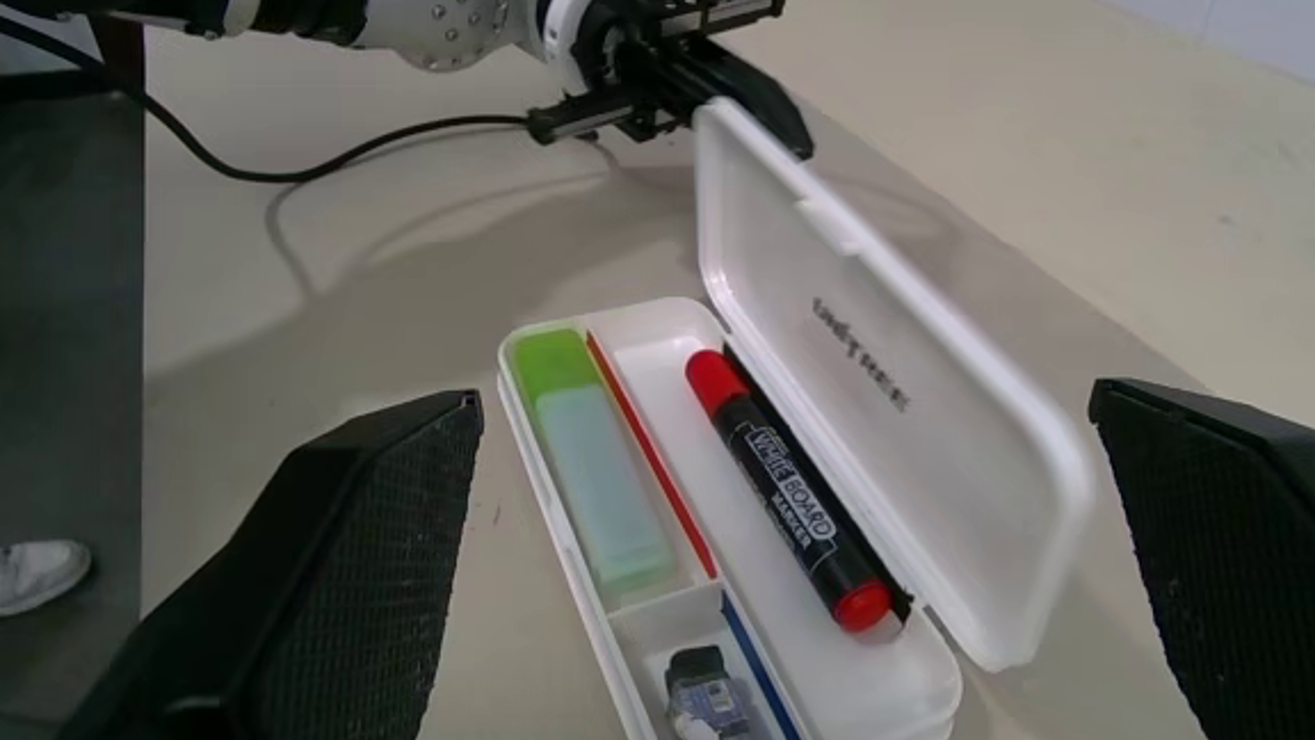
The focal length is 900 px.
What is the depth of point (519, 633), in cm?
26.8
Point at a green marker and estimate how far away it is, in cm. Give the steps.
Pixel: (610, 510)
Edge pixels: (555, 476), (629, 446)
Size in the image = sqrt((629 - 555)^2 + (476 - 446)^2) = 80 px
Actual size: about 2.7 cm
Distance from the camera = focal length * actual size / size in the image = 900 * 2.7 / 80 = 30.4 cm
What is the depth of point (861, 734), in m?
0.24
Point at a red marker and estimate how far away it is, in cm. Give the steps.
Pixel: (804, 510)
Edge pixels: (764, 503), (816, 470)
Size in the image = sqrt((816 - 764)^2 + (503 - 470)^2) = 62 px
Actual size: about 2.0 cm
Distance from the camera = focal length * actual size / size in the image = 900 * 2.0 / 62 = 29.0 cm
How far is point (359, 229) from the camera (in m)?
0.43
